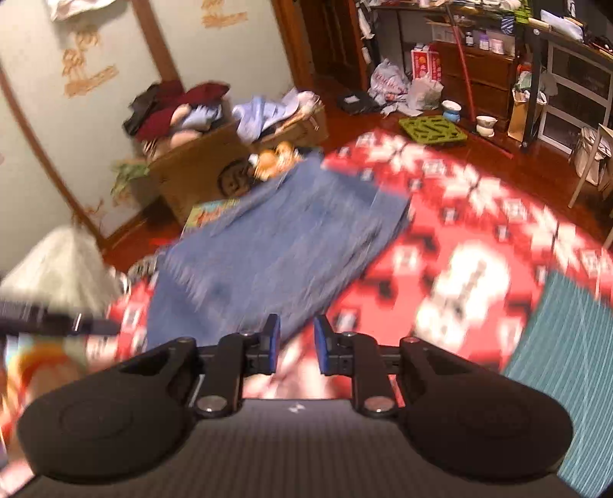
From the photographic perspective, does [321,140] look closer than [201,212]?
No

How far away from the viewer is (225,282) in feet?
0.867

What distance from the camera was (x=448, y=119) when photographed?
1.382 meters

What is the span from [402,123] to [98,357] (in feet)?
5.301

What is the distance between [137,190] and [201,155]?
21.11 inches

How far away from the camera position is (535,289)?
21.8cm

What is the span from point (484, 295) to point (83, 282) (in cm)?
71.3

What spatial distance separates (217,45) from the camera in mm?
1174

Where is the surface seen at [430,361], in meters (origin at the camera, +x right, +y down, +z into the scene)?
(0.038, 0.031, 0.071)

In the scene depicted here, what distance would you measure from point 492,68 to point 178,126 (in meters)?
1.615

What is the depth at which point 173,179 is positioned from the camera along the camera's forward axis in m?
1.045

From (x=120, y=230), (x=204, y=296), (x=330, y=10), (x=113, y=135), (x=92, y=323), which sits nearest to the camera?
(x=92, y=323)

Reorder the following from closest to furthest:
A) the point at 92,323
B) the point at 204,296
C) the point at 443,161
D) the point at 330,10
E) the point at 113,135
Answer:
the point at 92,323, the point at 204,296, the point at 443,161, the point at 113,135, the point at 330,10

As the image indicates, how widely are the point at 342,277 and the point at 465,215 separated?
181 millimetres

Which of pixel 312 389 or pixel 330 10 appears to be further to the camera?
pixel 330 10

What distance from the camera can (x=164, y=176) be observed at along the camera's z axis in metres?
1.008

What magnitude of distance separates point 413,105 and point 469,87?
16.70 inches

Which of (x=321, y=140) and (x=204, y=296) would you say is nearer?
(x=204, y=296)

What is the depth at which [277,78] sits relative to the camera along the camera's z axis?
4.869 ft

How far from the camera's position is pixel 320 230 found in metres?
0.289

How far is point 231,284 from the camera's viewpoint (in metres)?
0.262

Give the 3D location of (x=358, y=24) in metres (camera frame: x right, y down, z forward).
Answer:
(0.409, -1.512, 1.411)

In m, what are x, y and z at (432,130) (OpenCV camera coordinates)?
(0.720, -0.644, 1.284)
